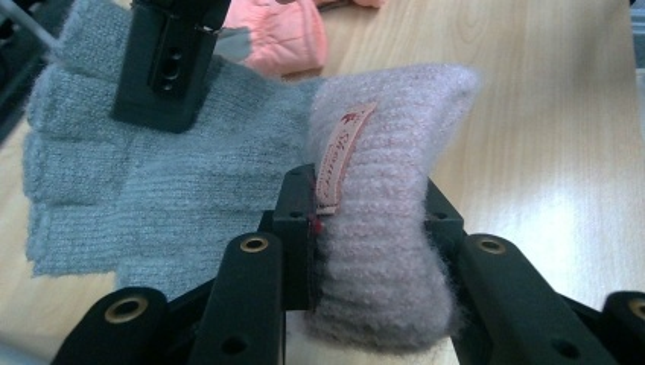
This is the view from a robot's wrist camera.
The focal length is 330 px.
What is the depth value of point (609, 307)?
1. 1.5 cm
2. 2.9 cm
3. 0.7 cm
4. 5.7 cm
4.
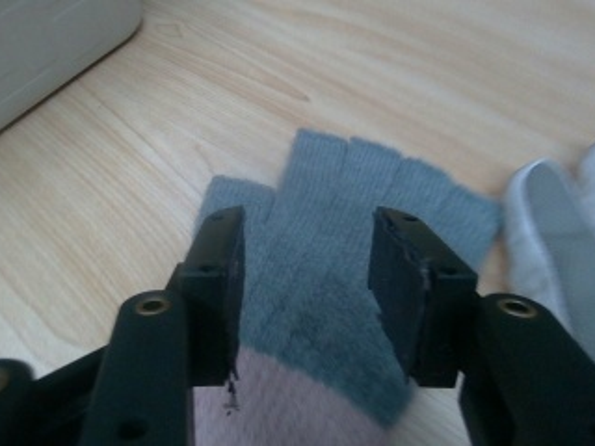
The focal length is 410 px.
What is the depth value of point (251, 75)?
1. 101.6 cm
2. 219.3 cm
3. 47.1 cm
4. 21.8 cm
4.
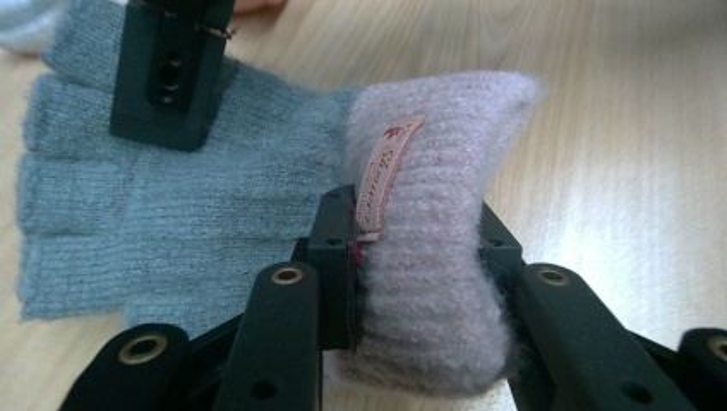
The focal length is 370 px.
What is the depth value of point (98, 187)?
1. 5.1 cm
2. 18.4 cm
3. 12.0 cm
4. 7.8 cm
3.
